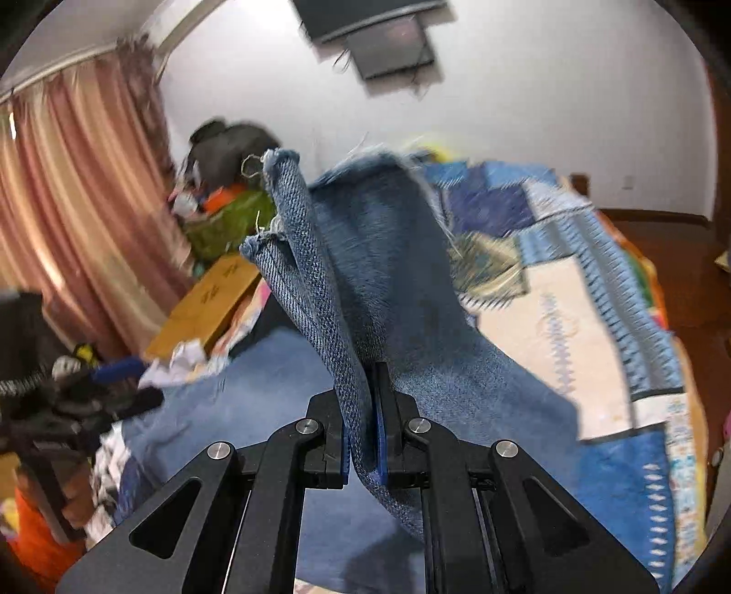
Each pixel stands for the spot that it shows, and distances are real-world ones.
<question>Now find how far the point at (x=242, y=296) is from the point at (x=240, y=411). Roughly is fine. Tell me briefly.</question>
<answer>It's about 0.58 m.</answer>
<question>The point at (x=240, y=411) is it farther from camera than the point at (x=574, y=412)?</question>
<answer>yes</answer>
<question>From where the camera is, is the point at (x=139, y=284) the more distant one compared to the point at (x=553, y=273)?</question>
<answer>yes</answer>
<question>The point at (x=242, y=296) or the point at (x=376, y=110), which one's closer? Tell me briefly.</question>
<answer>Going with the point at (x=242, y=296).</answer>
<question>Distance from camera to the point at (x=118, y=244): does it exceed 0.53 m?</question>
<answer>yes</answer>
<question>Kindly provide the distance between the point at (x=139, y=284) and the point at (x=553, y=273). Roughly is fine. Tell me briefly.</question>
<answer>1.93 m or so.</answer>
